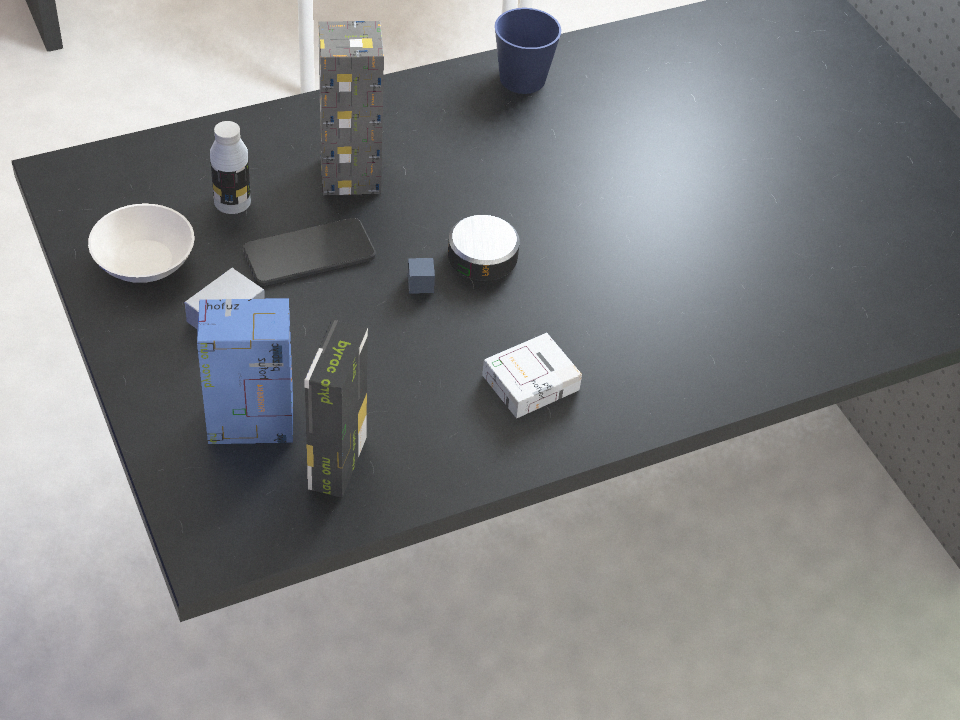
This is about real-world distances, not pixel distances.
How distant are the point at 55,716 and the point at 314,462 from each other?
31.35 inches

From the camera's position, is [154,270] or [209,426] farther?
[154,270]

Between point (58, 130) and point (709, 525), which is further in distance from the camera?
point (58, 130)

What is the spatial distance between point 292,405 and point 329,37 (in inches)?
17.35

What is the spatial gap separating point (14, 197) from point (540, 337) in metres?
1.42

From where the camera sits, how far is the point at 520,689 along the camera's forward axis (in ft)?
7.39

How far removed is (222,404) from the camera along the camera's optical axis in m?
1.64

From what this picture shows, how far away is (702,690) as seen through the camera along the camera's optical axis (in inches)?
89.36

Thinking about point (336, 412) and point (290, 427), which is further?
point (290, 427)

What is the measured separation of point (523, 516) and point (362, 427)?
818 millimetres

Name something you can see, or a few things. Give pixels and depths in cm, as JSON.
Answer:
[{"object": "box", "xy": [531, 375], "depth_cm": 174.9}, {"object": "bottle", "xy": [230, 169], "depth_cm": 187.3}]

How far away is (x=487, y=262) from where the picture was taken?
185.4 cm

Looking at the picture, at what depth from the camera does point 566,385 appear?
1.75 metres

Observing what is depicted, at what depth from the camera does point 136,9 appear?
3.23 metres

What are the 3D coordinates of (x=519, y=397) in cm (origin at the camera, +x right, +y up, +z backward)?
(4.3, -4.1, -172.7)

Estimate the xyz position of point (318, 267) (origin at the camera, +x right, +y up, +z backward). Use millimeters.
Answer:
(-192, 110, -1866)

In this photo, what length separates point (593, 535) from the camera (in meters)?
2.44

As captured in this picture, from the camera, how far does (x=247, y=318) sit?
1.59 meters
